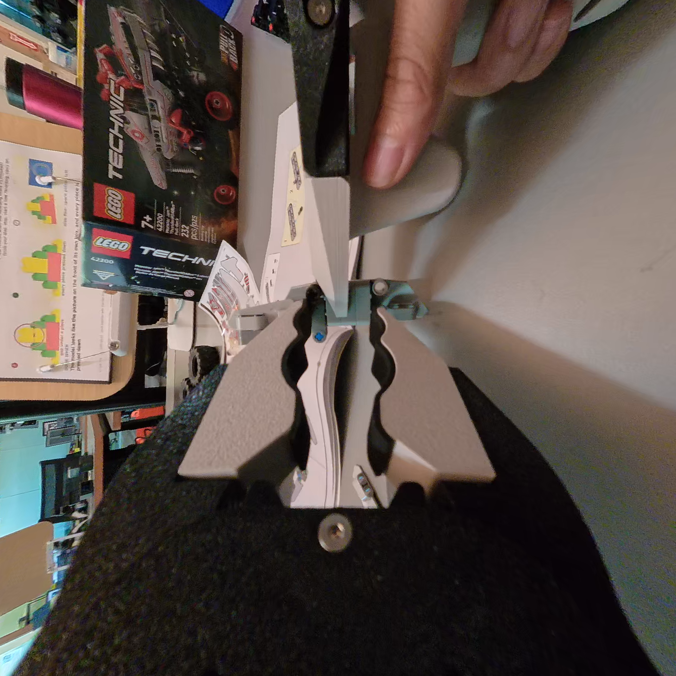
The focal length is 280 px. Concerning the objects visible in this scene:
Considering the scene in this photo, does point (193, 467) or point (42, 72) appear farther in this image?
point (42, 72)

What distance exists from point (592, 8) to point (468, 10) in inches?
1.75

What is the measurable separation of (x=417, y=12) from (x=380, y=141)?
2.8cm

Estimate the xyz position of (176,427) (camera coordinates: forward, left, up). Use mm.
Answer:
(73, 42, -23)

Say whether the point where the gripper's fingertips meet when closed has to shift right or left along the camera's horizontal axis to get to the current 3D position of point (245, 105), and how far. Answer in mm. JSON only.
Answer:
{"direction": "left", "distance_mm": 108}

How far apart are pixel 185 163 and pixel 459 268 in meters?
0.313

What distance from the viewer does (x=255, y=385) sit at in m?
0.087

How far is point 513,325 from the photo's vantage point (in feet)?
0.414

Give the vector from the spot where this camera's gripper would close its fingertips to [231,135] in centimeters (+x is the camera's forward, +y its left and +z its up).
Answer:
(18.2, 12.5, 22.5)

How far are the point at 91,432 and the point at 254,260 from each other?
188.6 centimetres

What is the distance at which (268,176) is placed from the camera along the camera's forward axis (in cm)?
28.9

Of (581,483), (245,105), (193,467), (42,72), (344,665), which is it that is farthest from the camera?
(42,72)

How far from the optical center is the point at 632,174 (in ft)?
0.326

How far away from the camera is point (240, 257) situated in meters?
0.322

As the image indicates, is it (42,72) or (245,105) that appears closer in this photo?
(245,105)

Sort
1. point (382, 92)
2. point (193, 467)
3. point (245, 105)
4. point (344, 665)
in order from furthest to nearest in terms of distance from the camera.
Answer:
1. point (245, 105)
2. point (382, 92)
3. point (193, 467)
4. point (344, 665)

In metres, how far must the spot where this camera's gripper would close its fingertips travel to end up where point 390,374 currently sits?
0.067

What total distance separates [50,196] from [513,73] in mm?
488

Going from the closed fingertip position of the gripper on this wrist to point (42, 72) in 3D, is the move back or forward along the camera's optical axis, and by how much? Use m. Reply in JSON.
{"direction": "forward", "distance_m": 0.244}

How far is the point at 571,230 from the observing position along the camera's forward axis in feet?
0.366

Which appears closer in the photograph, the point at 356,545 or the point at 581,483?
the point at 356,545

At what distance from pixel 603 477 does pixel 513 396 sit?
0.127ft

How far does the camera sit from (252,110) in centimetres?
31.9

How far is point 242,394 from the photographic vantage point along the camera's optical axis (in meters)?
0.083

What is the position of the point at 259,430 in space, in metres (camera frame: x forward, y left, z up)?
(0.073, 0.020, -0.024)

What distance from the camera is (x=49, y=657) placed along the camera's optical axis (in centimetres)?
4.0

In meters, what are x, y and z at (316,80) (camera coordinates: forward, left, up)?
(0.076, 0.006, 0.069)
